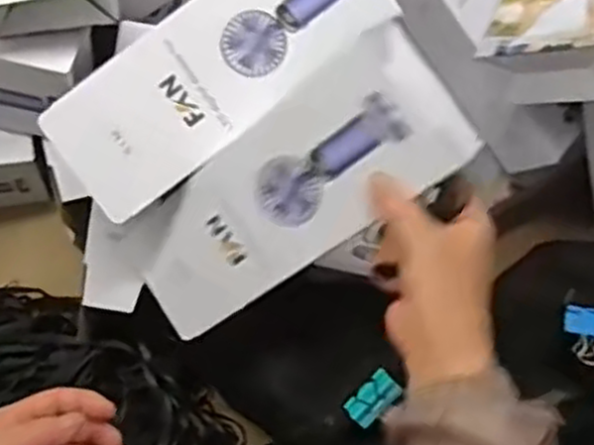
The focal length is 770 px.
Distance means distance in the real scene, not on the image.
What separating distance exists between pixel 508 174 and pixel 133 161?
1.148 ft

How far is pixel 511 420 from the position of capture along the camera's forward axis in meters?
0.427

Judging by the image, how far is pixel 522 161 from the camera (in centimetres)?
70.3

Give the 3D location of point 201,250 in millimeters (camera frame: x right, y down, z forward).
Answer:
(-70, 20, 547)

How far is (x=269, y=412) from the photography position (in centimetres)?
64.4

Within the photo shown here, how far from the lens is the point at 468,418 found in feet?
1.383

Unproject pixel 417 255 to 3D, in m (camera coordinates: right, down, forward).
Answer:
(0.066, 0.019, 0.452)

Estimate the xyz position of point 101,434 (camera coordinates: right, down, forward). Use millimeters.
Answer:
(-130, 140, 490)

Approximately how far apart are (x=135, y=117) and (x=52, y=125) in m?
0.059

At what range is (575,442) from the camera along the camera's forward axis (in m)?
0.701

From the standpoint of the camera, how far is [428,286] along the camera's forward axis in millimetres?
445

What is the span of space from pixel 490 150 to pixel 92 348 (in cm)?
38.5

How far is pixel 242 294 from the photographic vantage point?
54.5cm

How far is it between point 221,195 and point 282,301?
0.472 ft

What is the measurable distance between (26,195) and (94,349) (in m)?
0.165

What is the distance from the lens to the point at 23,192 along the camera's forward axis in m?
0.663

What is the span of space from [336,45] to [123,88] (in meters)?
0.153

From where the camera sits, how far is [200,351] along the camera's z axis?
0.643 meters
